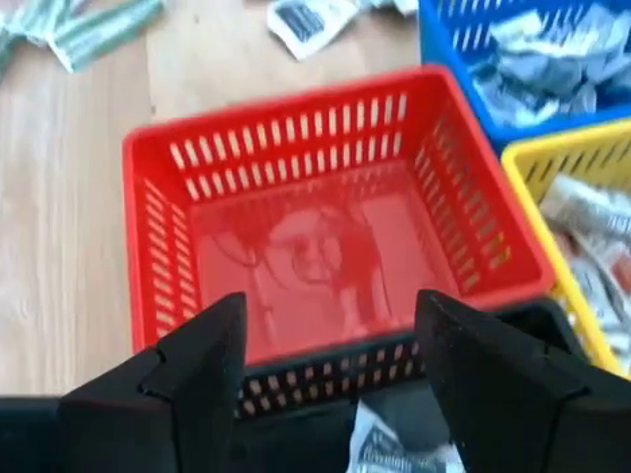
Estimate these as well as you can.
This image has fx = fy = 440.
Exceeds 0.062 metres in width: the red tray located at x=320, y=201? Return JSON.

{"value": true}

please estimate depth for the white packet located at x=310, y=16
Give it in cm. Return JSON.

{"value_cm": 29.9}

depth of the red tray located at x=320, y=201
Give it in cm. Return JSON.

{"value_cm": 23.6}

